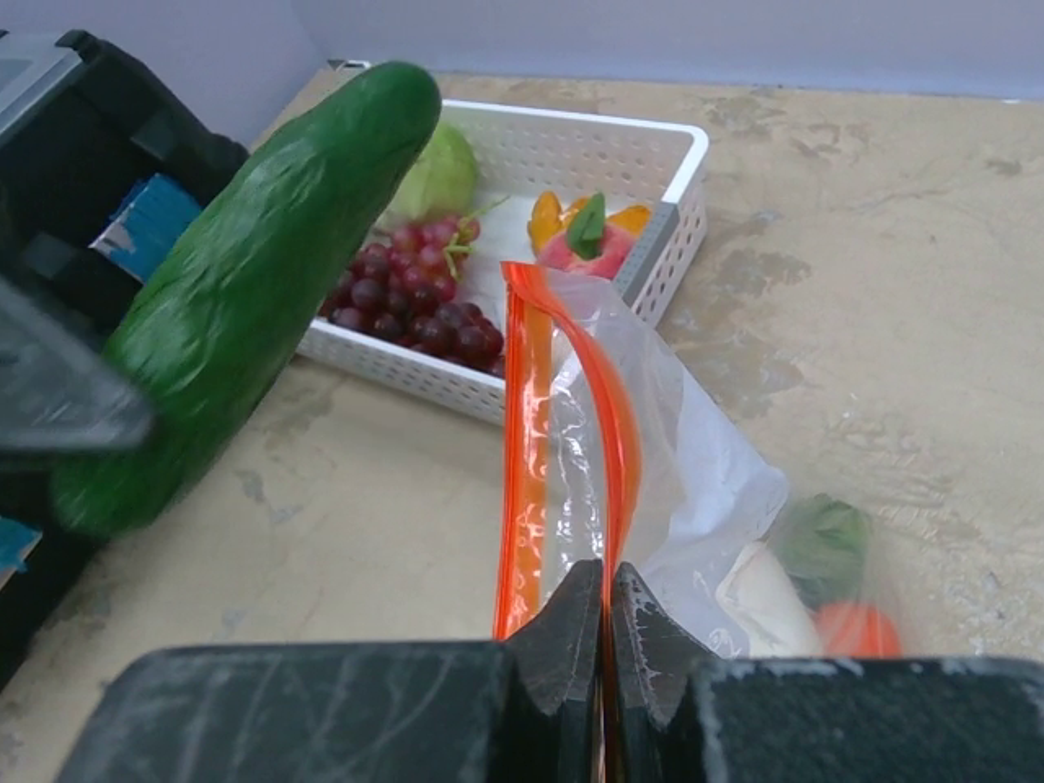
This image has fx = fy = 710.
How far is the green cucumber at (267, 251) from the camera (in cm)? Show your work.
Actual span ≈ 16.7 cm
Opposite edges: (70, 528), (402, 63)
Span in pixels = √((402 - 70)² + (528 - 63)²) = 571 px
Distance from the camera = focal length · actual span / span in pixels = 710 · 16.7 / 571 = 20.8 cm
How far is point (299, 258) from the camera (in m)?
0.206
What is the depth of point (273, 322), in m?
0.206
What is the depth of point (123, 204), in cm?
43.9
